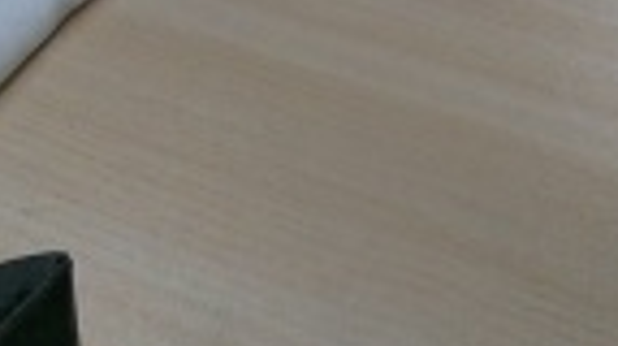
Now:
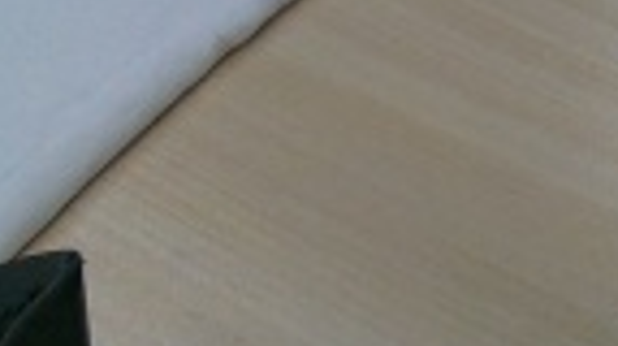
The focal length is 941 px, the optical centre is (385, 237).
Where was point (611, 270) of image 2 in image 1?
[452, 172]
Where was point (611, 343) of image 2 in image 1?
[451, 243]
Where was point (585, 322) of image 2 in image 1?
[426, 225]
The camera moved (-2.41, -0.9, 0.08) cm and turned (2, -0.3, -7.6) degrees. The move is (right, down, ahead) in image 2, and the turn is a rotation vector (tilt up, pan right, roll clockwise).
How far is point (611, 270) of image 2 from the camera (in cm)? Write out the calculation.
Same point in image 1: (452, 172)
Lens distortion: small
Without the rotation = (452, 172) rotated by (-2, 0.3, 7.6) degrees = (463, 215)
Parallax in x = 463 − 611 = -148 px
Pixels from centre = 463 − 385 = 78 px
Depth = (focal length × move right − pixels from centre × move ahead) / parallax = (941 × (-2.41) − 78 × 0.08) / (-148) = (-2267.81 − 6.24) / (-148) = -2274.05 / (-148) = 15.4 cm
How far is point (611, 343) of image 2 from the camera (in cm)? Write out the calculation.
Same point in image 1: (451, 243)
Lens distortion: small
Without the rotation = (451, 243) rotated by (-2, 0.3, 7.6) degrees = (452, 285)
Parallax in x = 452 − 611 = -159 px
Pixels from centre = 452 − 385 = 67 px
Depth = (focal length × move right − pixels from centre × move ahead) / parallax = (941 × (-2.41) − 67 × 0.08) / (-159) = (-2267.81 − 5.36) / (-159) = -2273.17 / (-159) = 14.3 cm
